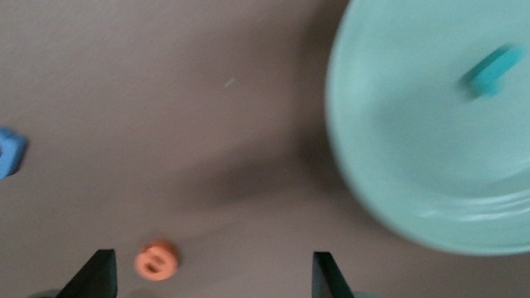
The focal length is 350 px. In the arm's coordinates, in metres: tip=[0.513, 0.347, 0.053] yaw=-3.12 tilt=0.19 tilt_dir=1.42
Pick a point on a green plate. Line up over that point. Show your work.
Green plate: at (432, 151)
Where the gripper would land: (225, 200)
Gap right in the picture ~ 0.121 m
Gap up in the picture ~ 0.033 m
Picture right, in the arm's axes = (cos(yaw), sin(yaw)) = (cos(-3.12), sin(-3.12)) = (-1.000, -0.022)
Picture up, in the arm's axes = (-sin(yaw), cos(yaw)) = (0.022, -1.000)
Move = gap right * picture right + gap up * picture up = 0.121 * (-1.000, -0.022) + 0.033 * (0.022, -1.000) = (-0.120, -0.036) m
Target = tip + move = (0.513, 0.347) + (-0.120, -0.036) = (0.393, 0.311) m
Length of the move = sqrt((-0.120)**2 + (-0.036)**2) = 0.125 m
Lined up to begin with (within 0.02 m)? 0.125 >= 0.02, so no
